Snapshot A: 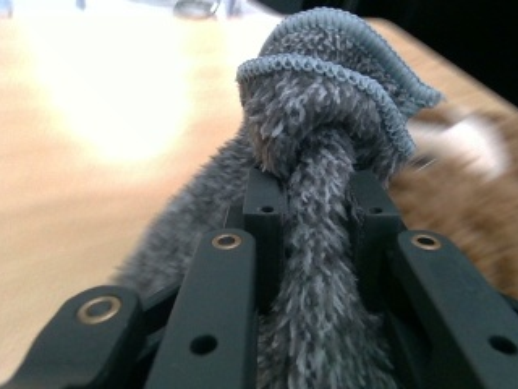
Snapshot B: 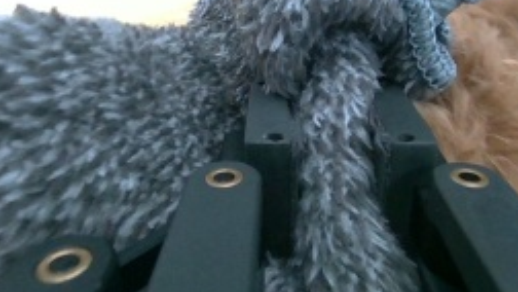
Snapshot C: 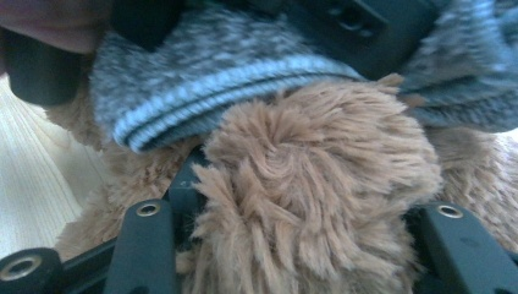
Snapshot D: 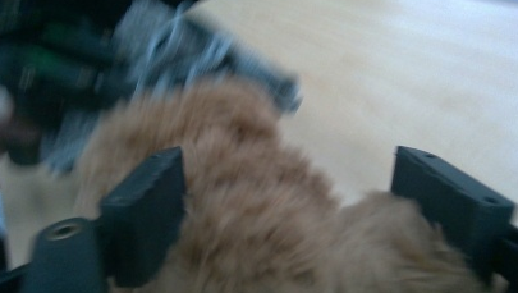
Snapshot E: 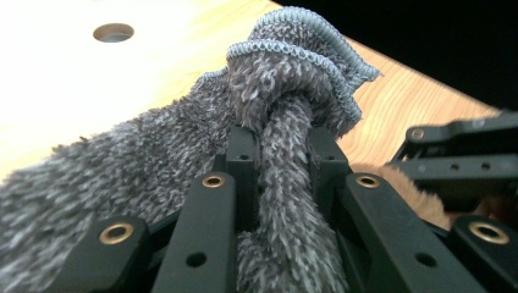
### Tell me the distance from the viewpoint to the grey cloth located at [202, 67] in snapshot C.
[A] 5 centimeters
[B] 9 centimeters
[B]

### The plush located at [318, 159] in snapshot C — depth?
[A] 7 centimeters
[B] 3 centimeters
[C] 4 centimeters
[A]

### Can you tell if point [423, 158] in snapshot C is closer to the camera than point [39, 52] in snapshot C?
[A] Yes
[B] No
[A]

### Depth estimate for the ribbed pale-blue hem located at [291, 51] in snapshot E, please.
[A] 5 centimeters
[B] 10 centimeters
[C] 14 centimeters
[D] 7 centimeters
[B]

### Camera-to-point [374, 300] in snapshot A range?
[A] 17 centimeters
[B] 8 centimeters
[B]

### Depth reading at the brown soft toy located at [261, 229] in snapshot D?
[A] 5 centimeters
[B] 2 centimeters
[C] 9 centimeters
[C]

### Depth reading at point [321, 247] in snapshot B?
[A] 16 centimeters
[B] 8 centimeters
[B]

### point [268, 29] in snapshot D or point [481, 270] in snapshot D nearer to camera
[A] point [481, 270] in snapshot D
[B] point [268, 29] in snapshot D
[A]

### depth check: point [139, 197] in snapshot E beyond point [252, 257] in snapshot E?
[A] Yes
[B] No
[A]

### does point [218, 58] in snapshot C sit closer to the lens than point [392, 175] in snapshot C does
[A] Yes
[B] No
[B]

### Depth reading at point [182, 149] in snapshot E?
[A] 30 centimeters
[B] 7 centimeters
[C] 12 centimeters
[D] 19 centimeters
[C]

